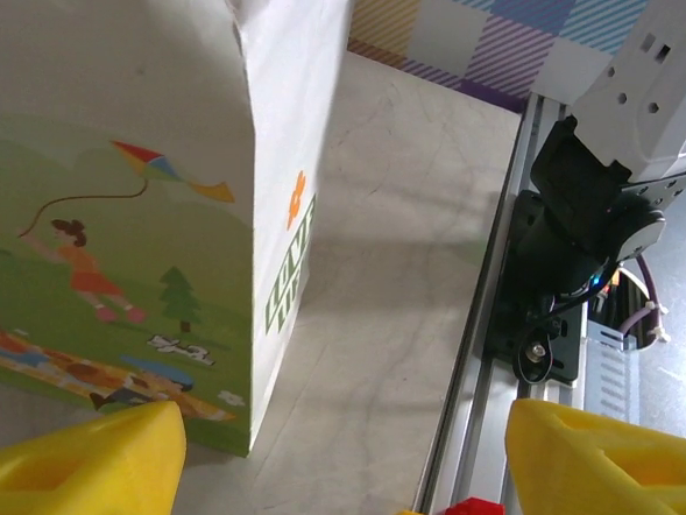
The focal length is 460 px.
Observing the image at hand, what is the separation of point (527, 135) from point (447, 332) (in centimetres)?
31.4

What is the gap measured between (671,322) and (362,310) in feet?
0.916

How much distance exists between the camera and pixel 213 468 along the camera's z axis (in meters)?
0.269

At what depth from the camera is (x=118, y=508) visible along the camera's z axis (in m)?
0.068

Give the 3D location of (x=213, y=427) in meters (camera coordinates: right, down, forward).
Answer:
(-0.070, 0.092, 0.249)

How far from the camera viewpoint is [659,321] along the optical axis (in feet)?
1.282

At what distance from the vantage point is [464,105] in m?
0.562

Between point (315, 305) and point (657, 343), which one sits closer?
point (315, 305)

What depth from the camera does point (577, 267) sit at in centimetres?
34.7

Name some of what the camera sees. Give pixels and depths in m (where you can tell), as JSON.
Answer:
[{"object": "white paper bag", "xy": [127, 205]}, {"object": "red block", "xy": [475, 514], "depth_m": 0.249}, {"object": "table", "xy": [405, 205], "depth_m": 0.434}, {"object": "aluminium rail", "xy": [475, 369], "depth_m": 0.340}]

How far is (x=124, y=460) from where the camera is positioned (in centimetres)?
7.0

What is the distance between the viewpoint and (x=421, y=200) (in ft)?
1.450

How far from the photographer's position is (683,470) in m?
0.067

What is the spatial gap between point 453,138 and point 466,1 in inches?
7.57

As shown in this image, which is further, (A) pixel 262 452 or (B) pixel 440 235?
(B) pixel 440 235

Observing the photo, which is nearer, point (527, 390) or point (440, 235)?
point (527, 390)

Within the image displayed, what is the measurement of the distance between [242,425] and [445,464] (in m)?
0.139

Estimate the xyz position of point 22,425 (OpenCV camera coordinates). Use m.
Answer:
(-0.187, 0.099, 0.265)
